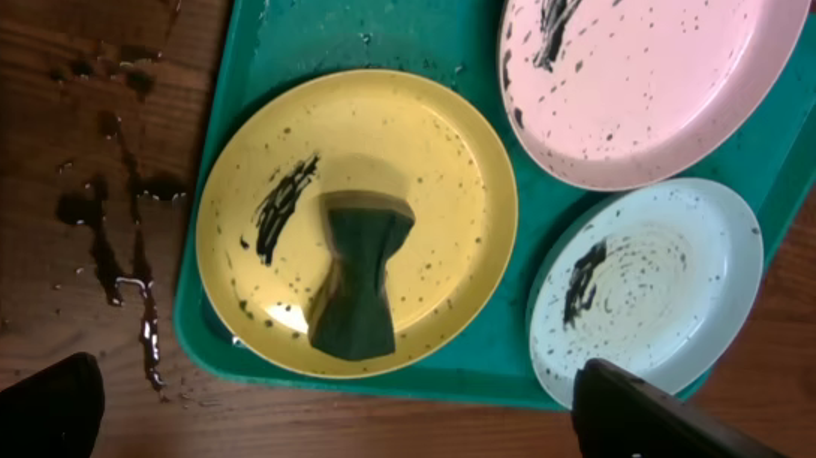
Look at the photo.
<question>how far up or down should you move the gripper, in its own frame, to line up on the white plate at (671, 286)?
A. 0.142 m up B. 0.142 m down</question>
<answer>B</answer>
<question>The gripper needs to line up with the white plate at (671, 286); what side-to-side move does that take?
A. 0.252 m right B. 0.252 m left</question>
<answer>A</answer>
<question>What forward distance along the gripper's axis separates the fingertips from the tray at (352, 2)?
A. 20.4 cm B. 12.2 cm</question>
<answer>A</answer>
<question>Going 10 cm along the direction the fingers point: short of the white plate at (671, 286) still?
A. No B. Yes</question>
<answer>B</answer>
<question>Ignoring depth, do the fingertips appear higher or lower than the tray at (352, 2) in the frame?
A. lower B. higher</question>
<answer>A</answer>
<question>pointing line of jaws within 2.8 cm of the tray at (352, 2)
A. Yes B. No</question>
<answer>B</answer>
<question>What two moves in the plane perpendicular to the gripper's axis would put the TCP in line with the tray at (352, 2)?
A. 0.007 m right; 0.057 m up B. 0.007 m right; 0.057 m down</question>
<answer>A</answer>
